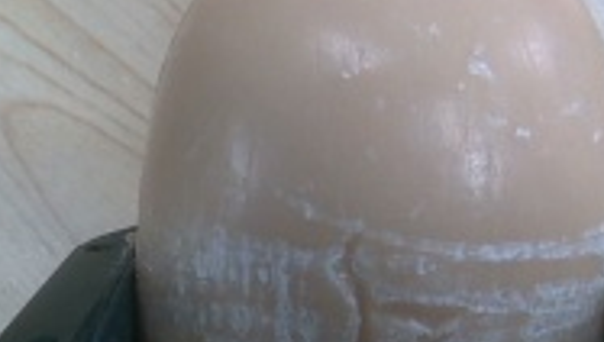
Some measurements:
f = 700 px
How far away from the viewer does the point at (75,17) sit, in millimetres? roughly 118 millimetres
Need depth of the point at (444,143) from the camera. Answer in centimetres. roughly 6.6 centimetres
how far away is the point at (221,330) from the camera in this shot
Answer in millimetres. roughly 72 millimetres
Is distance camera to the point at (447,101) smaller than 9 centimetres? yes
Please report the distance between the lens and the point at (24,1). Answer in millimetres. roughly 118 millimetres
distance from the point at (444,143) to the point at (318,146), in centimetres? roughly 1.2 centimetres
